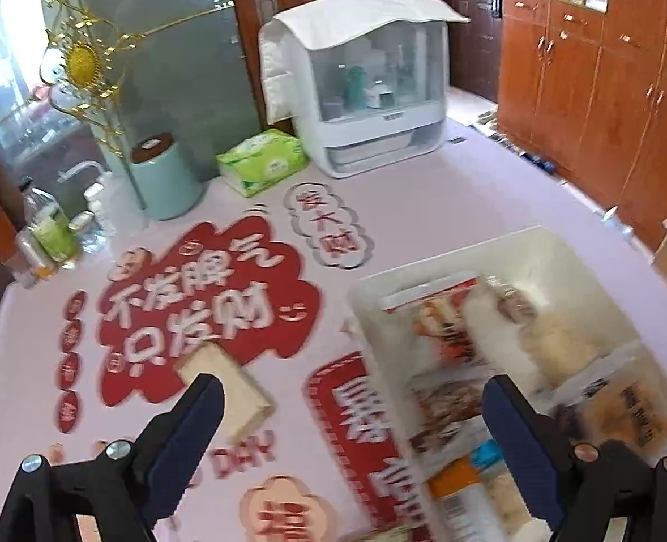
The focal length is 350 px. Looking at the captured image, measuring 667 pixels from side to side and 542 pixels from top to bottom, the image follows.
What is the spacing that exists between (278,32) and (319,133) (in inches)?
6.95

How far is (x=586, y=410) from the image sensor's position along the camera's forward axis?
19.1 centimetres

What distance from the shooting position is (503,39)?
1.50m

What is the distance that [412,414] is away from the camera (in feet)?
0.92

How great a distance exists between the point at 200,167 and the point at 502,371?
61.0cm

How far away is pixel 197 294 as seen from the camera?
42.6cm

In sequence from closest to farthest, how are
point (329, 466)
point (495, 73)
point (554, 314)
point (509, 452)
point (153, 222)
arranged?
point (509, 452) → point (329, 466) → point (554, 314) → point (153, 222) → point (495, 73)

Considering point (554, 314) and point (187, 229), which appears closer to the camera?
point (554, 314)

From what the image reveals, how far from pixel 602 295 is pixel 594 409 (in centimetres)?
11.8

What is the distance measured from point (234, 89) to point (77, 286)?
1.466 feet

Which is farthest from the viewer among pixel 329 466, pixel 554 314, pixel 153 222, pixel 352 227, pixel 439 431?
pixel 153 222

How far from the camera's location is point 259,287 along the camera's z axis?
0.42 m

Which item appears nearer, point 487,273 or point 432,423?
point 432,423

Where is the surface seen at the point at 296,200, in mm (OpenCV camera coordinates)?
(-57, -110, 532)

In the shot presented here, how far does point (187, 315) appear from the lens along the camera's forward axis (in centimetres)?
40.4

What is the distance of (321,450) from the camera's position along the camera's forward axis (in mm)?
279

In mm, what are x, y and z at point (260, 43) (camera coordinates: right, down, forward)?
(-120, -361, 458)

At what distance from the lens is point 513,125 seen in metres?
1.78

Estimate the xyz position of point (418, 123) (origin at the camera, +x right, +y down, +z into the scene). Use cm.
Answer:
(13.2, -23.6, 50.8)

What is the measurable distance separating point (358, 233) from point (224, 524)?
37.7cm

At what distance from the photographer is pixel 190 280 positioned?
44.5 cm

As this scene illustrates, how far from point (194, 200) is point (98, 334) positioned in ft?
0.91
